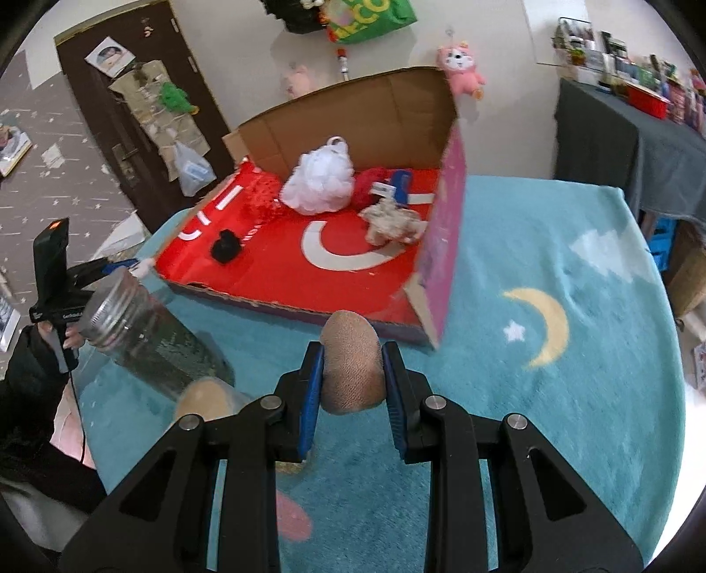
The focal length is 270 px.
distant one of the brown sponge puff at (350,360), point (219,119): point (219,119)
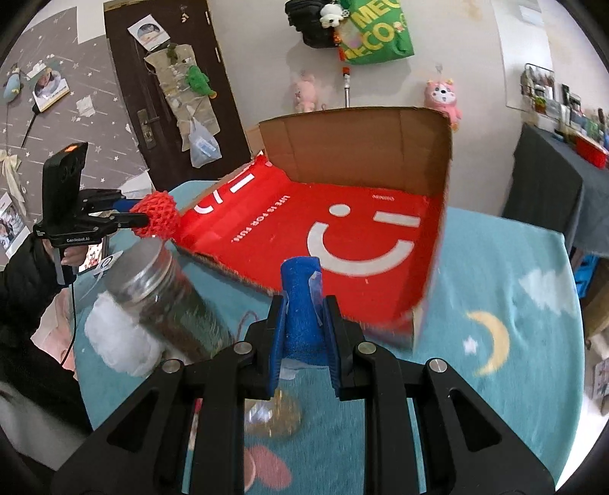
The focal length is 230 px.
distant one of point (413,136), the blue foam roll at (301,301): point (413,136)
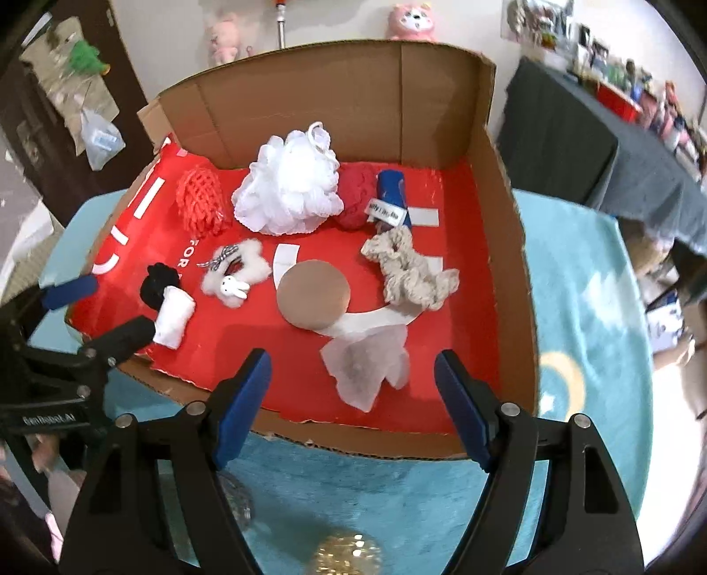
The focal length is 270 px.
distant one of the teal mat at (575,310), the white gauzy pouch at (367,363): the teal mat
